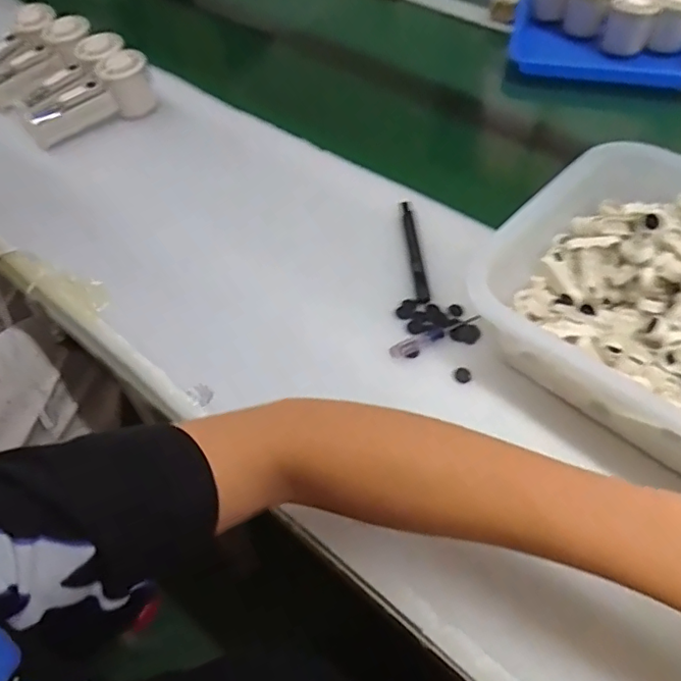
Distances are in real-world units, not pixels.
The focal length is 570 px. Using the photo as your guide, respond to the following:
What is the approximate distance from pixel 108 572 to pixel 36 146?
0.575 meters

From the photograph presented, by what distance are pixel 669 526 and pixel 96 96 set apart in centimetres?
69.5

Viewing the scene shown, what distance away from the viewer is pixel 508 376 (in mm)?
473

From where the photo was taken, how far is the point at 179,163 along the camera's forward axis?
75.0 centimetres

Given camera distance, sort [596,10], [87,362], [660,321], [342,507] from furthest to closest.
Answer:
[596,10]
[87,362]
[660,321]
[342,507]

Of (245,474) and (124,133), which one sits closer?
(245,474)

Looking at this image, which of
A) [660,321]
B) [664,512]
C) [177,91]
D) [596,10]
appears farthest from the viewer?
[596,10]

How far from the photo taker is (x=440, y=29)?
4.174 feet

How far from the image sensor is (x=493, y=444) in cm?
29.8

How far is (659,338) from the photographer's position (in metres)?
0.446

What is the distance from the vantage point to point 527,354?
0.434 m

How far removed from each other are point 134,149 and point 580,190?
54.6cm

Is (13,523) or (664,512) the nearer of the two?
(13,523)

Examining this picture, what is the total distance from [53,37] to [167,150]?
0.663 feet

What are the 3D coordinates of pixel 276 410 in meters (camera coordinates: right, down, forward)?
(-0.039, 0.042, 0.343)

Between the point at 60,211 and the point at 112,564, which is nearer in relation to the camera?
the point at 112,564

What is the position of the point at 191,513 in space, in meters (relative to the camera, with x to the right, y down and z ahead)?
(-0.077, 0.089, 0.290)

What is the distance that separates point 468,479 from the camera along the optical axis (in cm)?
28.2

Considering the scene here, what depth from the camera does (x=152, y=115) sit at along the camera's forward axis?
0.705 meters

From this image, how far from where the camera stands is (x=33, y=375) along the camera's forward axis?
0.622 meters

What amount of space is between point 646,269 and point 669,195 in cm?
14.1

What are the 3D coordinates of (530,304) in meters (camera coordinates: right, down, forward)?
(0.148, -0.028, 0.440)

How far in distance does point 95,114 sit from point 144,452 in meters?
0.551
